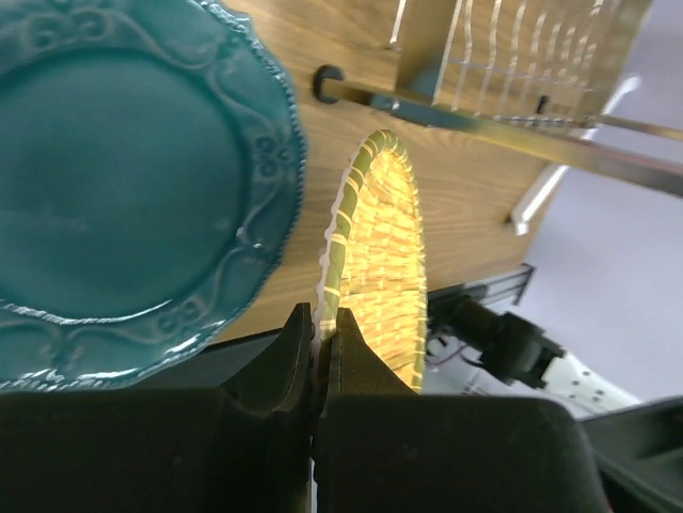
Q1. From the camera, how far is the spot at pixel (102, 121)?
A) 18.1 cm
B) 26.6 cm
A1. A

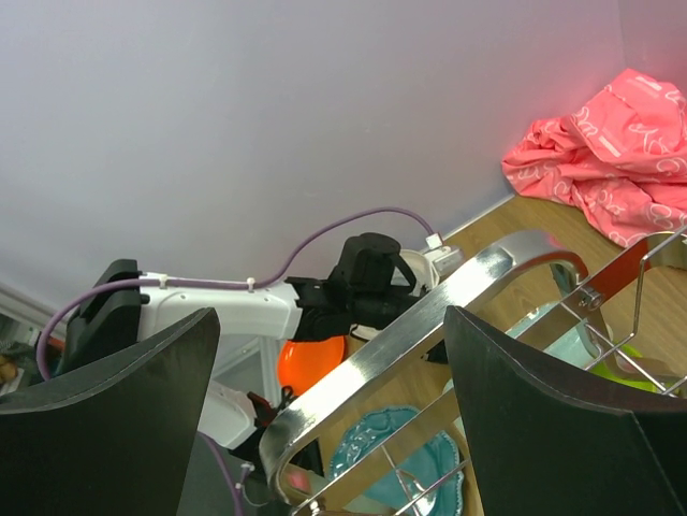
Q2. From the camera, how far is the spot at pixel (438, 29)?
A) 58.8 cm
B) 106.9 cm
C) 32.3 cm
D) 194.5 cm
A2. A

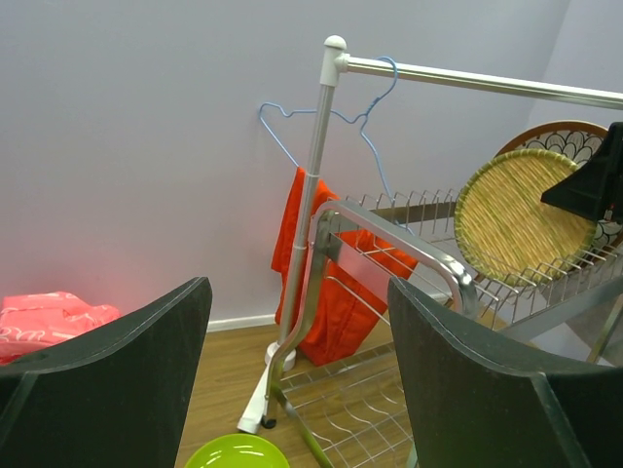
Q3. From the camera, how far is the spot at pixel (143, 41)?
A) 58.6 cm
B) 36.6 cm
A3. A

